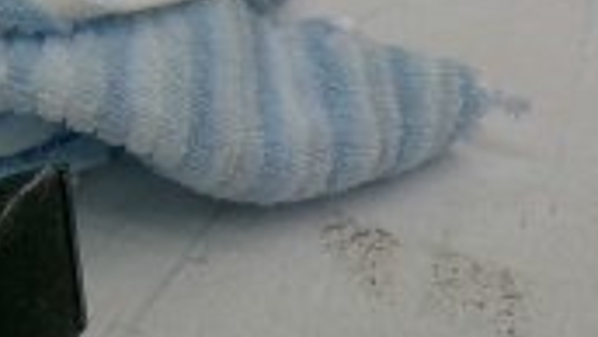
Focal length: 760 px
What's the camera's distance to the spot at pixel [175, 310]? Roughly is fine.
16 cm
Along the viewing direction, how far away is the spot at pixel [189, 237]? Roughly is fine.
18 cm
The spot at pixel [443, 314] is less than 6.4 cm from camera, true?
no
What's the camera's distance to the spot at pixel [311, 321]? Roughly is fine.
16 cm
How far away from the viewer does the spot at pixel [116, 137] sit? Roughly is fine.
16 cm
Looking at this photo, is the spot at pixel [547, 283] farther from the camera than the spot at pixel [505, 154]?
no
